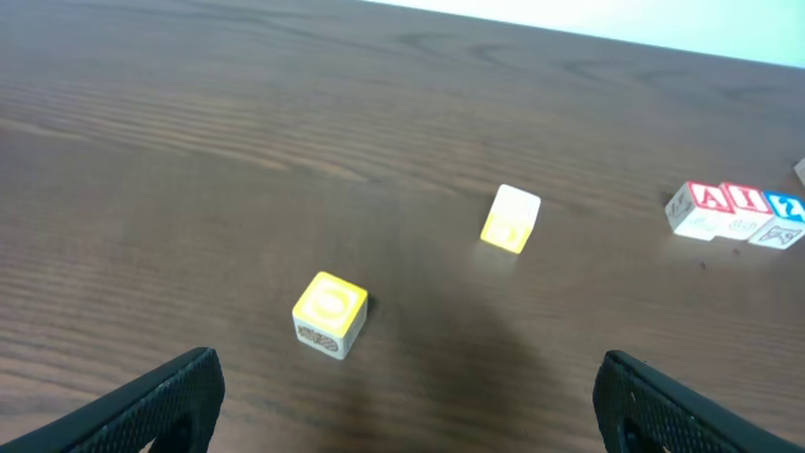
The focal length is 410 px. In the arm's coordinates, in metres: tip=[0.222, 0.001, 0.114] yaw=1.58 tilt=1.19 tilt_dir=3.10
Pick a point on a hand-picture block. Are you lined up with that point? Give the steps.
Hand-picture block: pixel (777, 234)
Spot straight below the gripper: below the picture
Gap right in the picture: about 0.300 m
Gap up in the picture: about 0.164 m
Picture right, in the arm's axes = (cos(yaw), sin(yaw)) = (cos(1.58), sin(1.58)) = (-0.009, 1.000)
Picture up, in the arm's axes = (-sin(yaw), cos(yaw)) = (-1.000, -0.009)
Move = gap right * picture right + gap up * picture up = 0.300 * (-0.009, 1.000) + 0.164 * (-1.000, -0.009) = (-0.167, 0.299) m
Target = tip + move = (0.222, 0.001) + (-0.167, 0.299) = (0.055, 0.300) m
Distance to move = sqrt((-0.167)^2 + 0.299^2) = 0.342 m
Lined up (within 0.02 m)? 0.342 >= 0.02, so no
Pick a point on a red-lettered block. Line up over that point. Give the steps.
Red-lettered block: pixel (699, 213)
Spot straight below the gripper: below the picture
Gap right in the picture: about 0.231 m
Gap up in the picture: about 0.170 m
Picture right, in the arm's axes = (cos(yaw), sin(yaw)) = (cos(1.58), sin(1.58)) = (-0.009, 1.000)
Picture up, in the arm's axes = (-sin(yaw), cos(yaw)) = (-1.000, -0.009)
Move = gap right * picture right + gap up * picture up = 0.231 * (-0.009, 1.000) + 0.170 * (-1.000, -0.009) = (-0.172, 0.229) m
Target = tip + move = (0.222, 0.001) + (-0.172, 0.229) = (0.050, 0.230) m
Distance to move = sqrt((-0.172)^2 + 0.229^2) = 0.286 m
Lined up already (within 0.02 m)? 0.286 >= 0.02, so no
